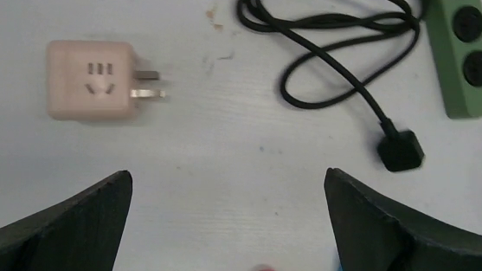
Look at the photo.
Camera's-eye view: which sideways move, left or right, would risk hitting the green socket strip @ (454, 11)?
(A) right
(B) left
Answer: (A) right
Would a block dropped immediately to the image-left of the pink cube adapter @ (91, 80) crowd the space between the pink cube adapter @ (91, 80) and the green socket strip @ (454, 11)?
(A) yes
(B) no
Answer: (B) no
Scrolling through this picture from its lower end, which of the pink cube adapter @ (91, 80) or the green socket strip @ (454, 11) do you come across first?
(A) the pink cube adapter
(B) the green socket strip
Answer: (A) the pink cube adapter
